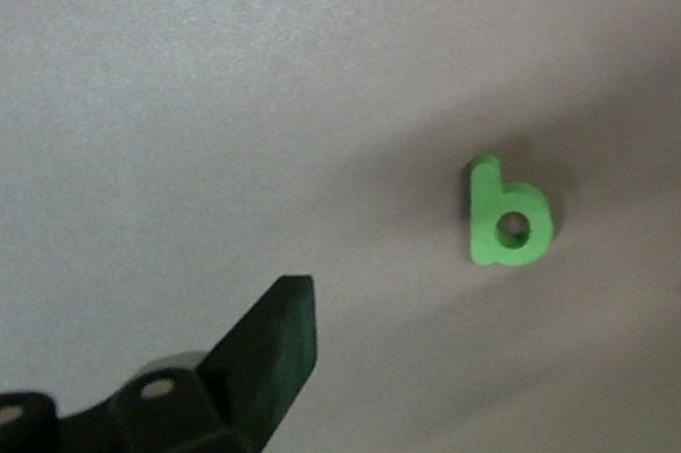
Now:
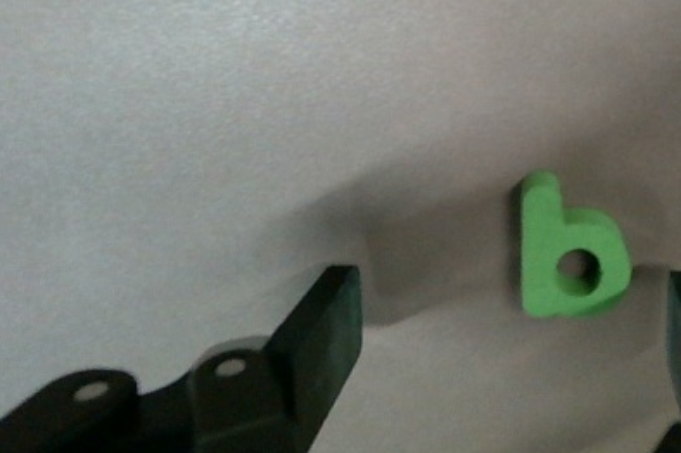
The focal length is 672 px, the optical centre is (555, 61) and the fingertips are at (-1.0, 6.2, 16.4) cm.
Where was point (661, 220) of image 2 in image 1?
[576, 191]
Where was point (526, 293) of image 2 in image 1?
[473, 246]
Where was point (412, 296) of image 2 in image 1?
[383, 248]
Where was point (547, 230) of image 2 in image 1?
[489, 198]
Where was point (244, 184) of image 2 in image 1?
[260, 161]
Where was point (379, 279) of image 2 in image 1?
[360, 234]
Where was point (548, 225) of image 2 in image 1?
[491, 194]
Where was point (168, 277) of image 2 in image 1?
[197, 234]
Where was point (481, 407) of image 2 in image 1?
[438, 336]
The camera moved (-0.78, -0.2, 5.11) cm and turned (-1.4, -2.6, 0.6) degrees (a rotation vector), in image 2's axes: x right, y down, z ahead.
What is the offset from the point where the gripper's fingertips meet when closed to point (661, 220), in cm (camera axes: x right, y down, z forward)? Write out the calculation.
Match in image 1: (576, 191)
Lens distortion: small
With the camera's turn undone = (576, 191) rotated by (1.4, 2.6, -0.6) degrees = (608, 174)
Shift in x = 608 - 661 = -53 px
Pixels from centre = 608 - 555 = 53 px
Depth = (focal length * move right - pixels from centre * move ahead) / shift = (672 * (-0.78) - 53 * 5.11) / (-53) = (-524.16 - 270.83) / (-53) = -794.99 / (-53) = 15.0 cm
Right of the camera = (x - centre x) * depth / focal length = (661 - 555) * 15.0 / 672 = 2.4 cm
Down from the camera = (y - centre y) * depth / focal length = (220 - 61) * 15.0 / 672 = 3.5 cm
From the fingertips = (right, down, depth) - fingertips = (2.4, 3.5, 15.0) - (-1.0, 6.2, 16.4) = (3.4, -2.7, -1.4) cm
Between the fingers? no
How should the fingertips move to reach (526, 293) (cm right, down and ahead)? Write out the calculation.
Match in image 1: (473, 246)
Lens distortion: small
With the camera's turn undone = (473, 246) rotated by (1.4, 2.6, -0.6) degrees = (506, 228)
Shift in y = 228 - 293 = -65 px
Pixels from centre = 228 - 61 = 167 px
Depth = (focal length * move down - pixels from centre * move ahead) / shift = (672 * (-0.2) - 167 * 5.11) / (-65) = (-134.4 - 853.37) / (-65) = -987.77 / (-65) = 15.2 cm
Right of the camera = (x - centre x) * depth / focal length = (526 - 555) * 15.2 / 672 = -0.7 cm
Down from the camera = (y - centre y) * depth / focal length = (293 - 61) * 15.2 / 672 = 5.2 cm
From the fingertips = (right, down, depth) - fingertips = (-0.7, 5.2, 15.2) - (-1.0, 6.2, 16.4) = (0.3, -1.0, -1.2) cm
Between the fingers? maybe
